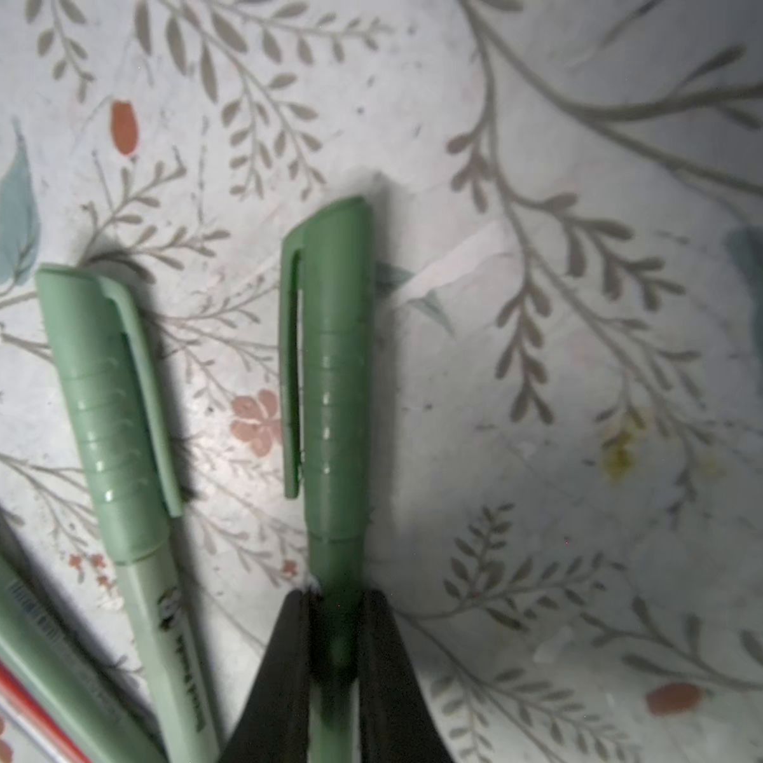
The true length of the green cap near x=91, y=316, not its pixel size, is 0.055 m.
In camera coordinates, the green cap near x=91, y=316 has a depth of 0.084 m.
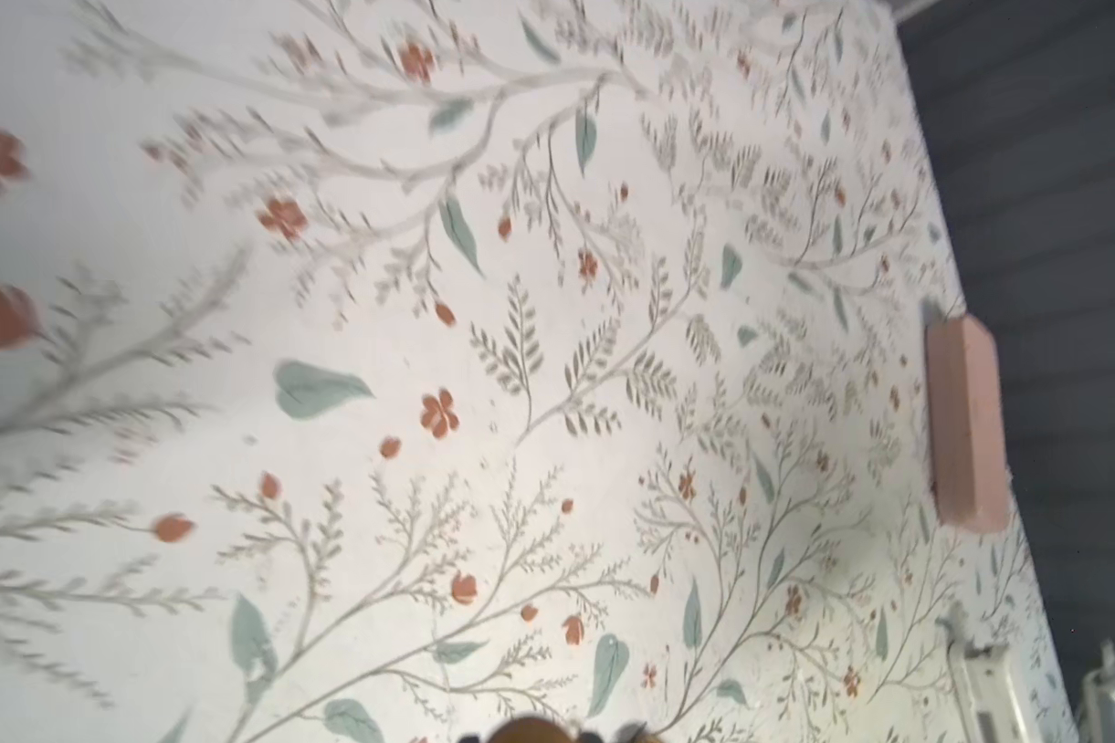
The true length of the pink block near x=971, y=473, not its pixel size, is 0.161 m.
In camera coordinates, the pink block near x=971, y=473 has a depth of 0.469 m.
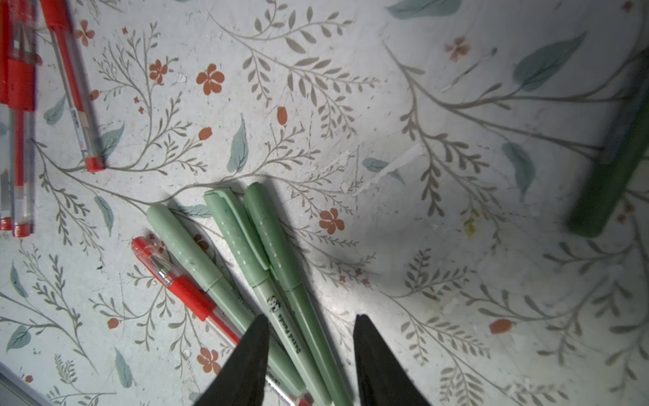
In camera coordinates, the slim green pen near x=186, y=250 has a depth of 0.135 m.
